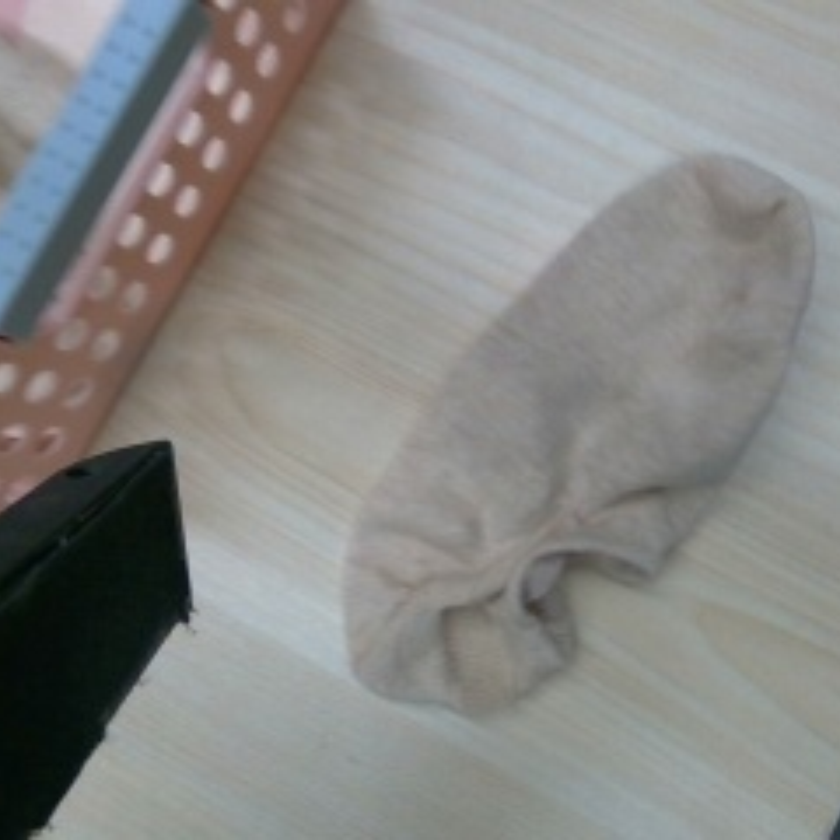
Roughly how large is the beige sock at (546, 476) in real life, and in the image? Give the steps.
Actual size ≈ 17.4 cm
Endpoints: (362, 676), (804, 198)
Size in the image = √((804 − 362)² + (676 − 198)²) = 651 px
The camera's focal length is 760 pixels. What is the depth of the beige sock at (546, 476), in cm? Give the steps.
Distance = focal length × actual size ÷ size in the image = 760 × 17.4 ÷ 651 = 20.3 cm
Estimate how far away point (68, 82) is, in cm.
21.8
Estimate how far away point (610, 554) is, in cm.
21.0
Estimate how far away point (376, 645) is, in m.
0.214
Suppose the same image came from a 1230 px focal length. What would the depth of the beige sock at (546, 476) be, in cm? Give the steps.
Distance = focal length × actual size ÷ size in the image = 1230 × 17.4 ÷ 651 = 32.9 cm
